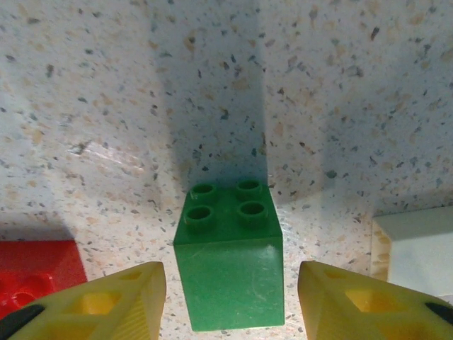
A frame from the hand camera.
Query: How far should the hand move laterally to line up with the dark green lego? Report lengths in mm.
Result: Left 1 millimetre
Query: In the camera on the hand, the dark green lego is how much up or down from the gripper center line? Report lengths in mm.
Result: Up 20 millimetres
